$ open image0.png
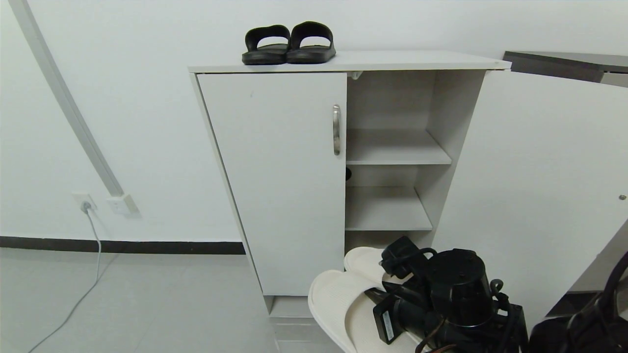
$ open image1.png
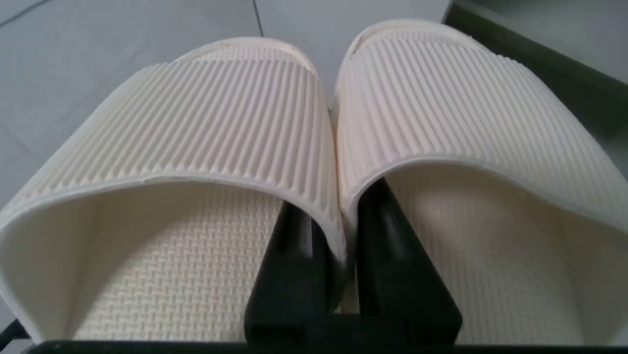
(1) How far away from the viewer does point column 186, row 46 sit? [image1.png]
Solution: 31.3in.
